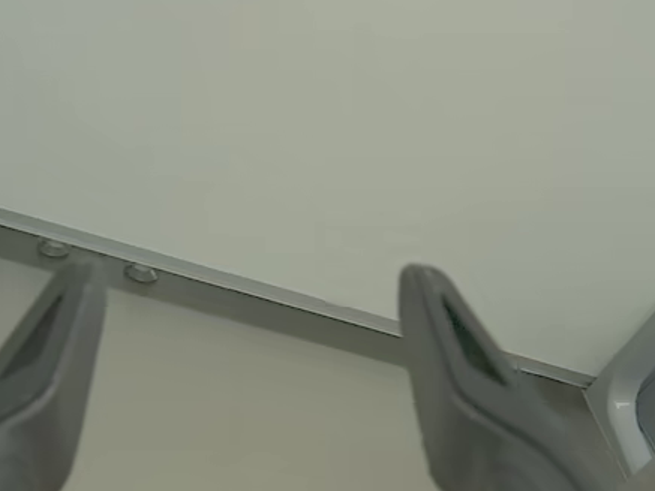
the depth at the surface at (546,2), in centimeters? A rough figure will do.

66 cm

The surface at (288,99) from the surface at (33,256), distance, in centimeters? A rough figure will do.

31 cm

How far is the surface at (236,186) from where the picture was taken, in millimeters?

745 mm

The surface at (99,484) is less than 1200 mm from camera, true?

yes

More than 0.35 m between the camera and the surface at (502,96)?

yes

